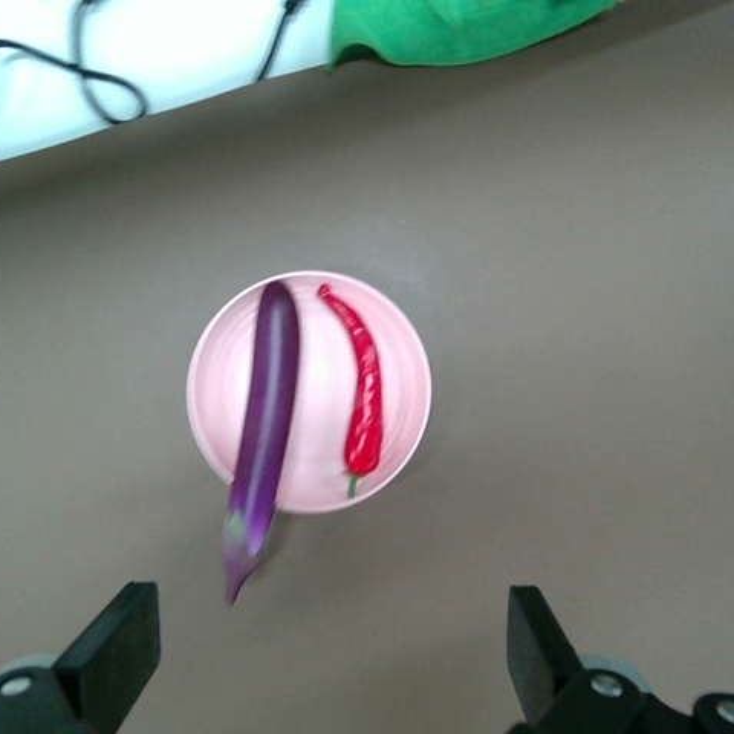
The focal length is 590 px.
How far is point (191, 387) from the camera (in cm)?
48.1
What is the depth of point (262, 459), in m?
0.46
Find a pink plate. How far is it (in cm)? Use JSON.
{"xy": [315, 477], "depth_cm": 50.4}
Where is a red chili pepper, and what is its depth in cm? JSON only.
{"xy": [363, 447], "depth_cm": 50.2}
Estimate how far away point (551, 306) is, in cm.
52.6
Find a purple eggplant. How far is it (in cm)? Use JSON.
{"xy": [251, 511], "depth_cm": 45.6}
